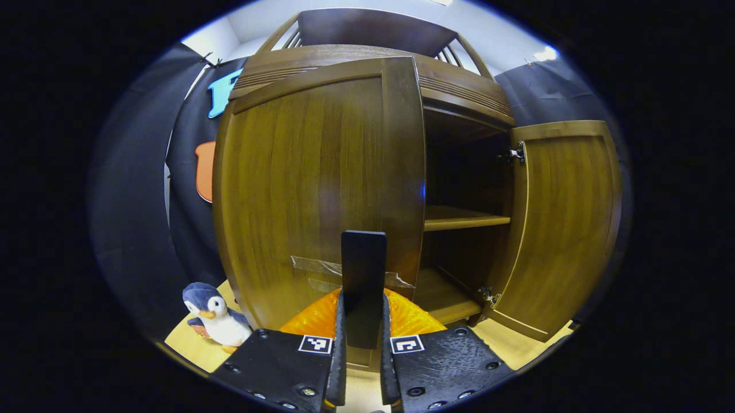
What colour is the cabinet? Brown
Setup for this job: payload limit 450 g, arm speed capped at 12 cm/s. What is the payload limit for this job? The payload limit is 450 g.
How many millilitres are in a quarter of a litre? 250 millilitres
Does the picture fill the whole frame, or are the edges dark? The edges are dark, because the fisheye view forms a rounded image with black around it.
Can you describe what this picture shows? A wide-angle view shows a black and orange gripper in front of a brown wooden cabinet with its right door open, and a plush penguin off to the left.
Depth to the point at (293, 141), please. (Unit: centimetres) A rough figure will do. 15
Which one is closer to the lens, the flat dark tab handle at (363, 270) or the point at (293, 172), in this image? flat dark tab handle at (363, 270)
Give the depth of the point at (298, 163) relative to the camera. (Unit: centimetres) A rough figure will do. 15
